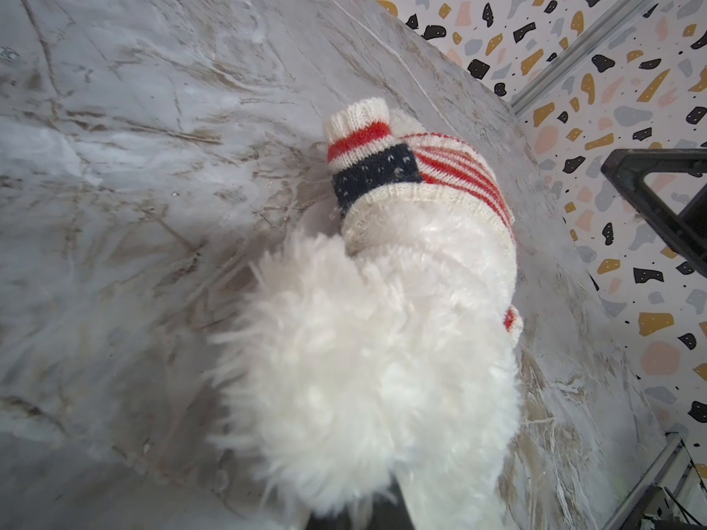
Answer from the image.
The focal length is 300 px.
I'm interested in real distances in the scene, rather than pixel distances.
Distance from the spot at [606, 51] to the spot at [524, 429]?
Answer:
78.1 cm
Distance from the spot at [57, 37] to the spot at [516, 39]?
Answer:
76.3 cm
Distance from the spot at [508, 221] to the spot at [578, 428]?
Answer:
30.6 cm
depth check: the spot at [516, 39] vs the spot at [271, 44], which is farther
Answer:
The spot at [516, 39]
